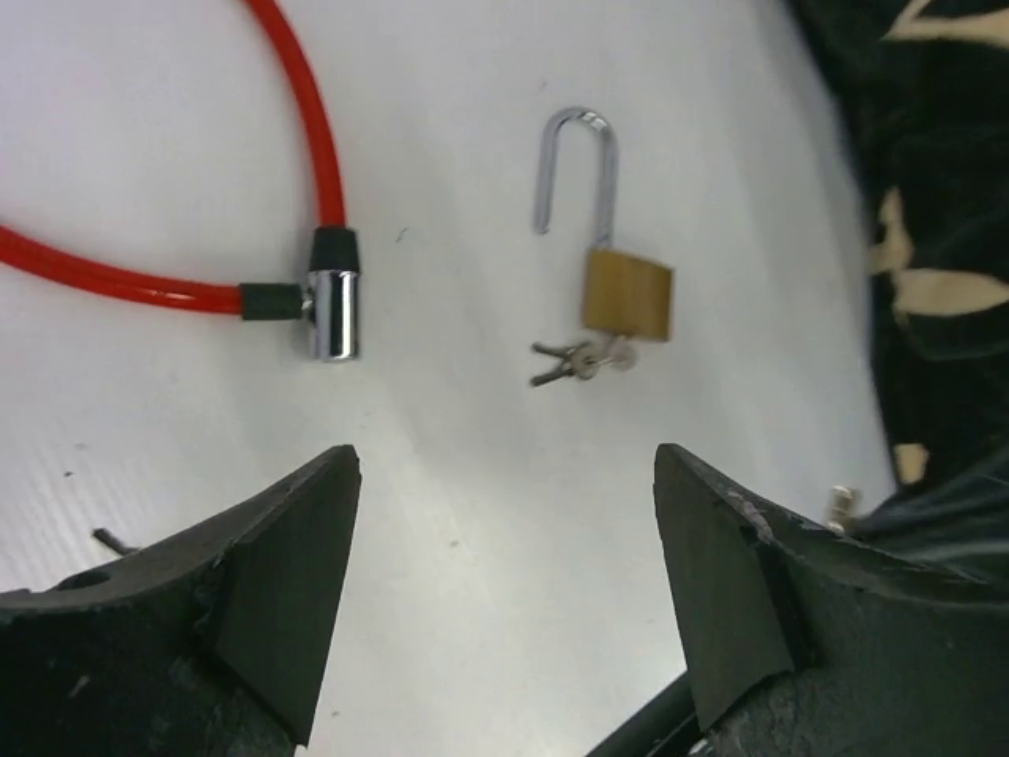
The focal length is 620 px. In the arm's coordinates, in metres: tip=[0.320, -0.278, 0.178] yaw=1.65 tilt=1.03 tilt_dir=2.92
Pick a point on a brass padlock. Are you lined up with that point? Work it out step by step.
Brass padlock: at (628, 290)
Going straight down, the gripper lands at: (355, 444)
Offset right in the image ≈ 0.148 m
Offset up in the image ≈ 0.085 m
Image right, in the arm's axes = (cos(yaw), sin(yaw)) = (cos(1.65), sin(1.65)) = (-0.079, 0.997)
Image up, in the arm's axes = (-sin(yaw), cos(yaw)) = (-0.997, -0.079)
Move = offset right × image right + offset up × image up = 0.148 × (-0.079, 0.997) + 0.085 × (-0.997, -0.079) = (-0.096, 0.141) m
Target = tip + move = (0.320, -0.278) + (-0.096, 0.141) = (0.224, -0.137) m
Length of the move = √((-0.096)² + 0.141²) = 0.171 m
Lined up (within 0.02 m)? 0.171 ≥ 0.02, so no
